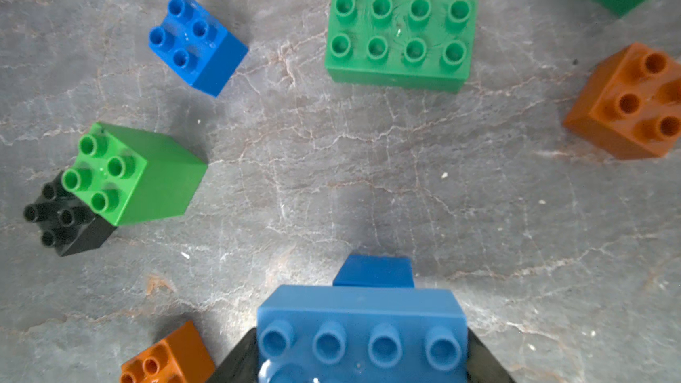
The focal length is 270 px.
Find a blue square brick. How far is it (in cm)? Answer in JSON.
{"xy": [198, 42], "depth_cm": 13.1}
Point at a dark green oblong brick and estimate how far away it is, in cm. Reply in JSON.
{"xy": [398, 40], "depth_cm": 11.8}
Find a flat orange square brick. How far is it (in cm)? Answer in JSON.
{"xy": [164, 371], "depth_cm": 13.8}
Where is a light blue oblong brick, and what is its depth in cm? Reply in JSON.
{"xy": [361, 322], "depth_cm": 8.1}
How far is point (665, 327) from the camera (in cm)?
12.4
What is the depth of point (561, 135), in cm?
12.8
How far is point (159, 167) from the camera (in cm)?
12.3
